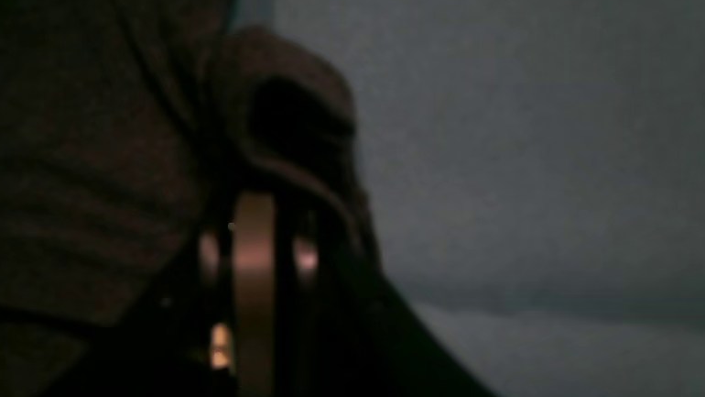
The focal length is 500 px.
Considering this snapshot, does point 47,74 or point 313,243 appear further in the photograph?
point 47,74

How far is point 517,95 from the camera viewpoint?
122 mm

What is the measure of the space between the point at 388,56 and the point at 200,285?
7.5cm

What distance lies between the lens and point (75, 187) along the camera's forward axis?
0.143 metres

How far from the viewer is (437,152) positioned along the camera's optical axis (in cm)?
12.5

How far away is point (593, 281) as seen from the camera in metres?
0.118

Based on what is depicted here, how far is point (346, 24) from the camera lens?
0.429ft

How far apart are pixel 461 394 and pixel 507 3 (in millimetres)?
91

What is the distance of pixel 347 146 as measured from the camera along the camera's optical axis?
0.407 feet

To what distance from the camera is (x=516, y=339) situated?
121mm

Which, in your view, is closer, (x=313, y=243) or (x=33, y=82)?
(x=313, y=243)

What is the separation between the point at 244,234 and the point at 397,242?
0.045 m

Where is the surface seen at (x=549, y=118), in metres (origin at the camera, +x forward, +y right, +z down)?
(0.120, 0.042, -0.017)

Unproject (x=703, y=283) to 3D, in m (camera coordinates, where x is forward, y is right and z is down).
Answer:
(0.113, 0.071, 0.018)

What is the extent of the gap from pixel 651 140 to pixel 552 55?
2.7 centimetres

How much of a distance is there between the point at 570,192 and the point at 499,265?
2.2 centimetres

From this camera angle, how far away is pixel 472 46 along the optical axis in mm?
124

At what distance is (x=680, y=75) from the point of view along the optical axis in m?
0.115

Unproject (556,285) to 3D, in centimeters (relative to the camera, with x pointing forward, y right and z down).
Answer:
(11.9, 4.5, 2.0)
